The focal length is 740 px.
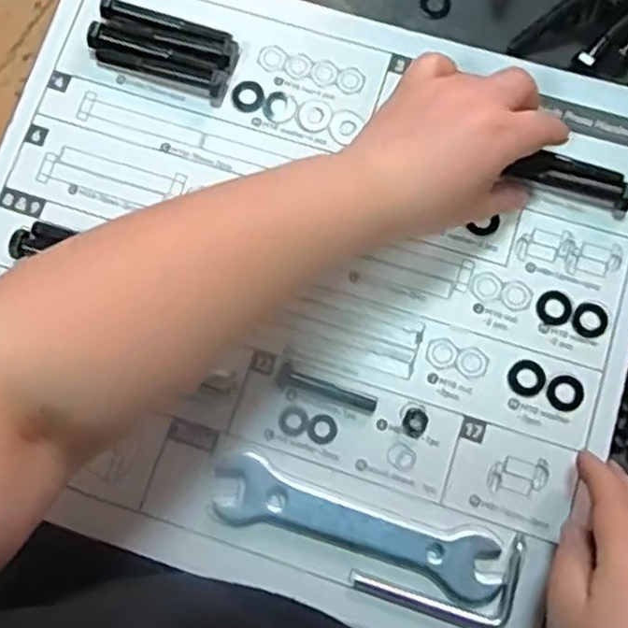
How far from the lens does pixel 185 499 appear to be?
0.40 meters

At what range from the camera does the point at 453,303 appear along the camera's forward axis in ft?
1.37

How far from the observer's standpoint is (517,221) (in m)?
0.43

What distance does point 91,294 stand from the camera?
0.906 ft

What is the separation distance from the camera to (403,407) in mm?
407

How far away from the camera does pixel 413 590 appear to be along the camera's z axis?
1.267ft

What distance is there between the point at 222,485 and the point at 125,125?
220mm

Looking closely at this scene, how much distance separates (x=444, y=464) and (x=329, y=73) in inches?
9.35

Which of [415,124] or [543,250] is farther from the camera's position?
[543,250]

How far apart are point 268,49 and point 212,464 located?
0.25 m

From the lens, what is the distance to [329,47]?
0.45m

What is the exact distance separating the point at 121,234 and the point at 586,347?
259 millimetres

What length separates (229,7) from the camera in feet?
1.50

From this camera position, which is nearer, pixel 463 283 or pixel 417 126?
pixel 417 126

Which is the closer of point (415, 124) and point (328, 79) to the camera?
point (415, 124)

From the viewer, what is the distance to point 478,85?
0.38m

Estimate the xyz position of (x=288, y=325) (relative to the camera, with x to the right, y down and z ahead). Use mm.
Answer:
(-14, 6, 413)

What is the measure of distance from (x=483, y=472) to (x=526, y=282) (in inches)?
4.24

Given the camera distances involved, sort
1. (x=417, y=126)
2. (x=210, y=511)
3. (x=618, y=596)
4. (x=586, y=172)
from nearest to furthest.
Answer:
(x=618, y=596), (x=417, y=126), (x=210, y=511), (x=586, y=172)

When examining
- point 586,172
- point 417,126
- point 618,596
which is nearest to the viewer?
point 618,596

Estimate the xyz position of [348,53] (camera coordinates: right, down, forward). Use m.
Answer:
(0.021, -0.157, 0.448)

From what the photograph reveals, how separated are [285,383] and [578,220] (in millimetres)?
192

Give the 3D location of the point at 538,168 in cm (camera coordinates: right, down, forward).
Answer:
(12.5, -8.1, 41.9)
